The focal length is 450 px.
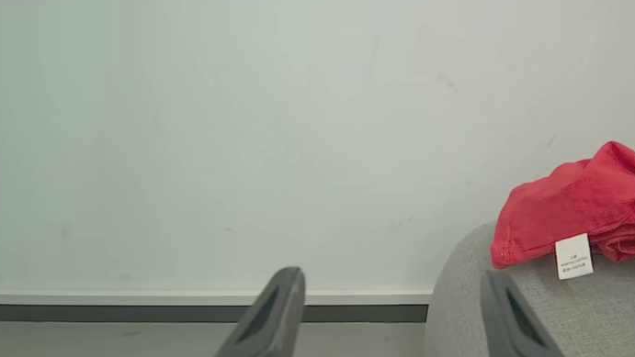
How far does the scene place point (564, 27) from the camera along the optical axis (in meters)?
0.595

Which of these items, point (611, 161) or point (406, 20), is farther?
point (406, 20)

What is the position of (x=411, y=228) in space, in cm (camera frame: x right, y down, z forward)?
(15.3, 8.1, 73.6)

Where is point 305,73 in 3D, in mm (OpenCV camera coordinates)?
(-16, -145, 674)

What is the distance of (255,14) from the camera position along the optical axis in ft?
2.159

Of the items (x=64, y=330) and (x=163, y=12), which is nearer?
(x=163, y=12)

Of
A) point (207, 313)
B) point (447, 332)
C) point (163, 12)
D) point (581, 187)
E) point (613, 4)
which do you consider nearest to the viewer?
point (581, 187)

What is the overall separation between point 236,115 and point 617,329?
582 millimetres

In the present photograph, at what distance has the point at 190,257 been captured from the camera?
81.5 centimetres

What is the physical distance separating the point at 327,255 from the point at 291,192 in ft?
0.419

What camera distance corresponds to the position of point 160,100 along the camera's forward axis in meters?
0.722

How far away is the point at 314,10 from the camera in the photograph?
64.4 cm

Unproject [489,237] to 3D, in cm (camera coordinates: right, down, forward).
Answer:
(17.2, 5.8, 43.3)

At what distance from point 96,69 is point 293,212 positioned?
0.339 m

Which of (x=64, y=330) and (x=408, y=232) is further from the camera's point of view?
(x=64, y=330)

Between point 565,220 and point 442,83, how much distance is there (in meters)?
0.371

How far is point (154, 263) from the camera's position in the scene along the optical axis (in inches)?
32.66

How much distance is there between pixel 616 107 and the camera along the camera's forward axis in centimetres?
61.6

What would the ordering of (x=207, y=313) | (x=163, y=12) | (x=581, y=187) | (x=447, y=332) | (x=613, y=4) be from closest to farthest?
(x=581, y=187), (x=447, y=332), (x=613, y=4), (x=163, y=12), (x=207, y=313)

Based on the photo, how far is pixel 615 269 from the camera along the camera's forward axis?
319 millimetres

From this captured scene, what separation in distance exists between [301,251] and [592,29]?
0.554 m

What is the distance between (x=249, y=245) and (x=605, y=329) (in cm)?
61.1

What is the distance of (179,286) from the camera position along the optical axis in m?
0.843
